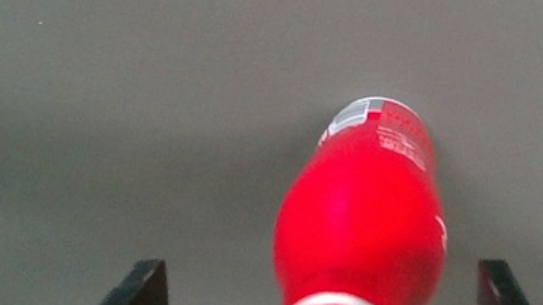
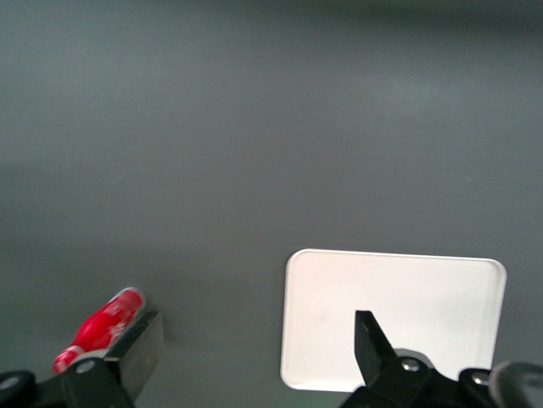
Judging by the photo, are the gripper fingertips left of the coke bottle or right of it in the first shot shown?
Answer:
left
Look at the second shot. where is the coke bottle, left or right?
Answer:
left
